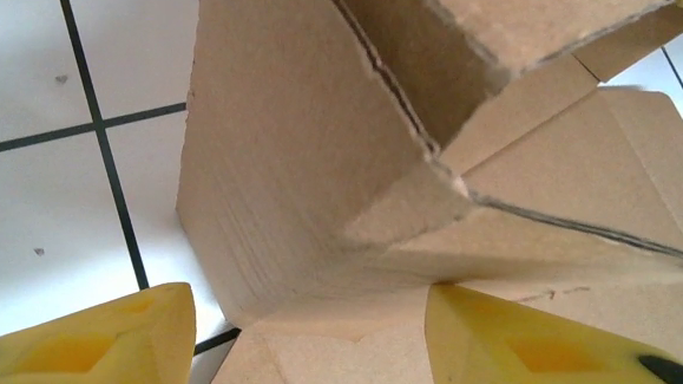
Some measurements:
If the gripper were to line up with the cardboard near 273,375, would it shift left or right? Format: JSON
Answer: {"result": "left"}
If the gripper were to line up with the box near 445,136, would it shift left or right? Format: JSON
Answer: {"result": "right"}
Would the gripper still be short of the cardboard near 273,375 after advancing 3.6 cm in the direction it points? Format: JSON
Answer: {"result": true}
